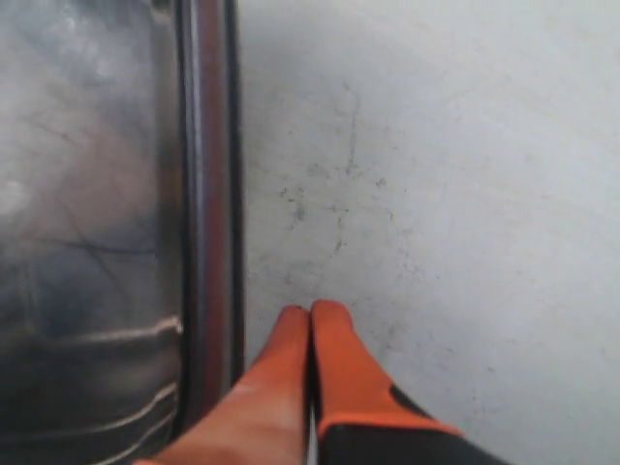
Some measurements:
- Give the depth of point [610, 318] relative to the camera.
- approximately 16.4 centimetres
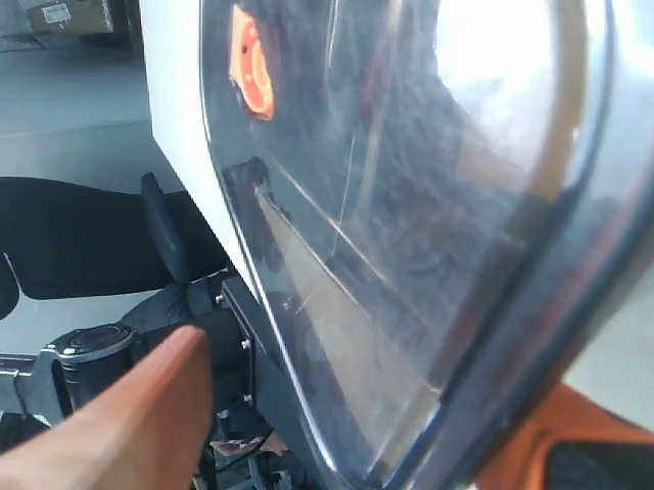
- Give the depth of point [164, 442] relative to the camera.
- approximately 7.1 centimetres
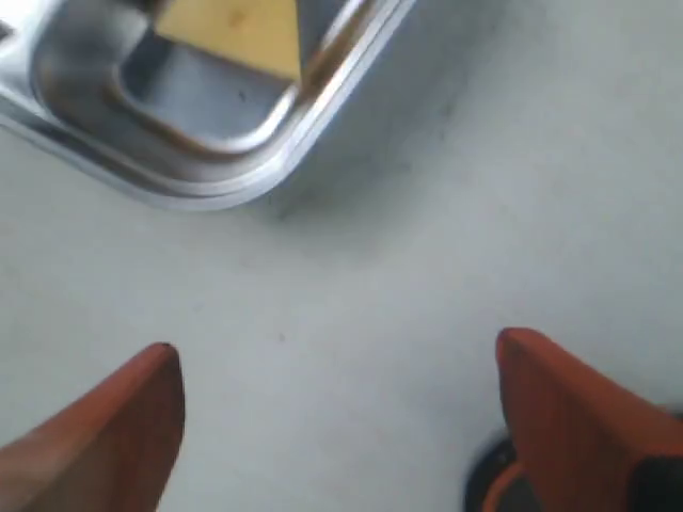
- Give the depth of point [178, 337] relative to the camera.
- approximately 23.5 centimetres
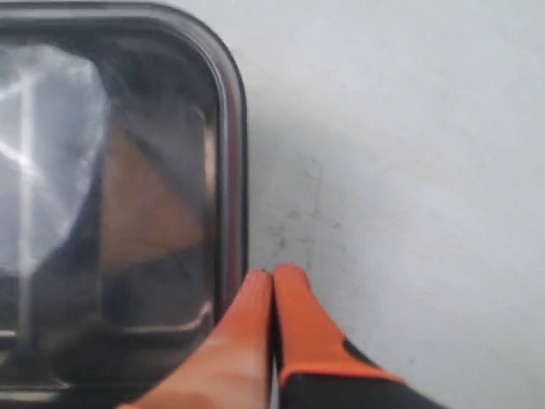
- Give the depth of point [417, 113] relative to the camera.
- approximately 22.9 centimetres
